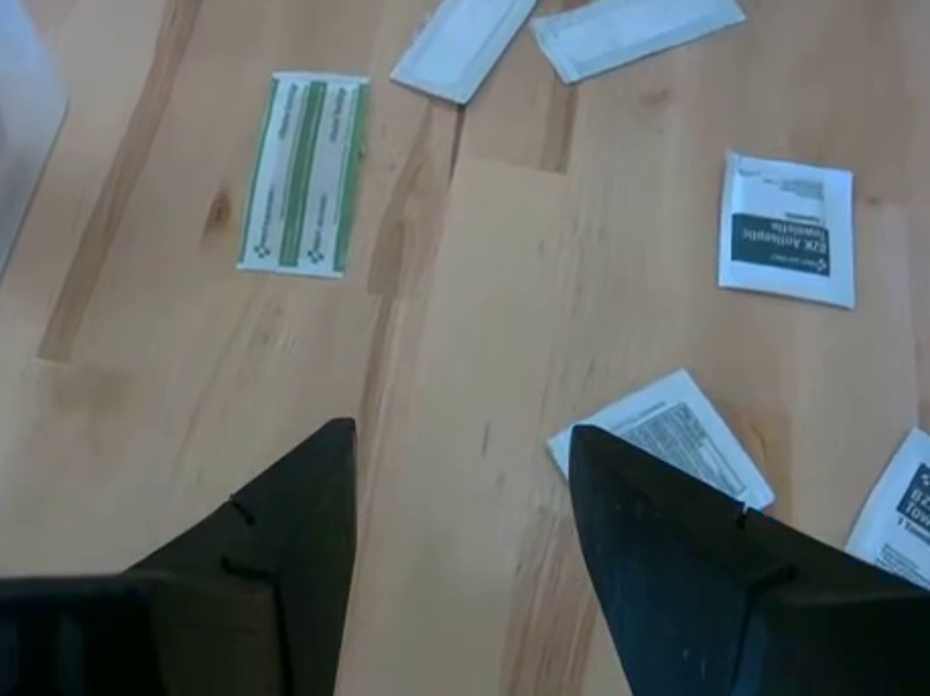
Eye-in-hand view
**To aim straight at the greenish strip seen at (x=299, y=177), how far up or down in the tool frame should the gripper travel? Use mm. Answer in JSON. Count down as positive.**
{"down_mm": -26}

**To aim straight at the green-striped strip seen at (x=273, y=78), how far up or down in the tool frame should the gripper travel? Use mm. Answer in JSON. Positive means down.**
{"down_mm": -63}

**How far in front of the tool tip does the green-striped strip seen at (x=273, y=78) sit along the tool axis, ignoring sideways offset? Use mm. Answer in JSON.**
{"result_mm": 192}

